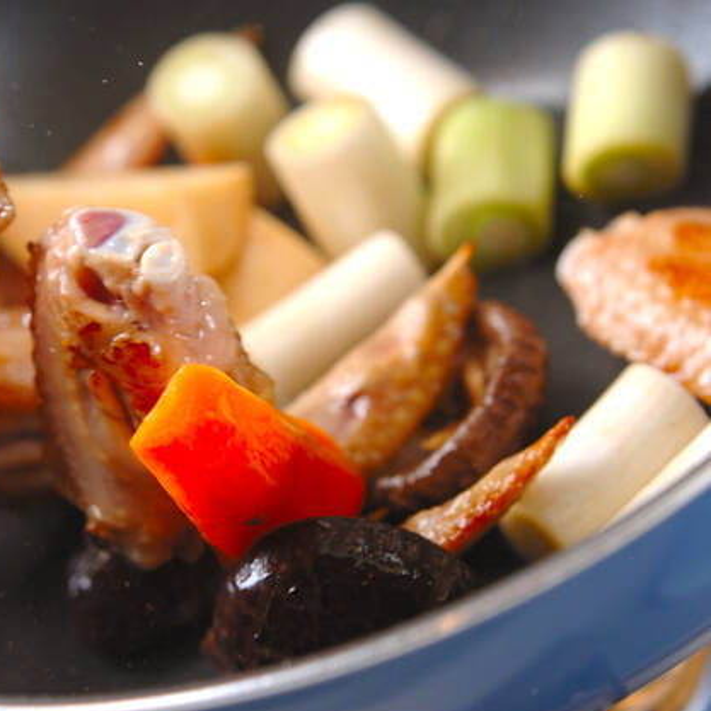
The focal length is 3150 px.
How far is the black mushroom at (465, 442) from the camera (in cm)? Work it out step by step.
Edges: (521, 313), (395, 521)
Physical size ≈ 4.2 cm
Size in the image = √((521 − 395)² + (521 − 313)²) = 243 px
Depth = focal length × physical size / size in the image = 3150 × 4.2 / 243 = 54.4 cm
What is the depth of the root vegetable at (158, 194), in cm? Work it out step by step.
Edges: (9, 194), (253, 211)
Physical size ≈ 4.7 cm
Size in the image = √((253 − 9)² + (211 − 194)²) = 245 px
Depth = focal length × physical size / size in the image = 3150 × 4.7 / 245 = 60.4 cm
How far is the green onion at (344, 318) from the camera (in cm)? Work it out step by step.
Edges: (260, 369), (417, 258)
Physical size ≈ 3.5 cm
Size in the image = √((417 − 260)² + (369 − 258)²) = 192 px
Depth = focal length × physical size / size in the image = 3150 × 3.5 / 192 = 57.4 cm
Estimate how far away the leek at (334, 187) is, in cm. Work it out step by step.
Edges: (329, 99), (416, 249)
Physical size ≈ 3.3 cm
Size in the image = √((416 − 329)² + (249 − 99)²) = 173 px
Depth = focal length × physical size / size in the image = 3150 × 3.3 / 173 = 60.1 cm
